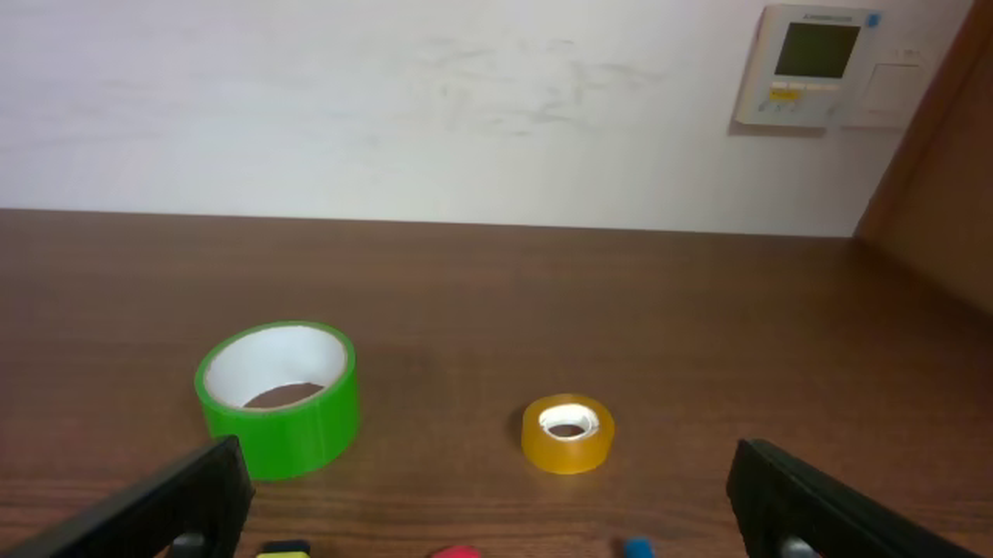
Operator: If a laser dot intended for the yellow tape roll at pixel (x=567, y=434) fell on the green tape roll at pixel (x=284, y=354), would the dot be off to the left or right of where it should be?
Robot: left
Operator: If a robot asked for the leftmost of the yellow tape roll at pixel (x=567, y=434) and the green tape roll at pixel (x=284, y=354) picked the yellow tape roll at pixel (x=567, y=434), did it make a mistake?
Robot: yes
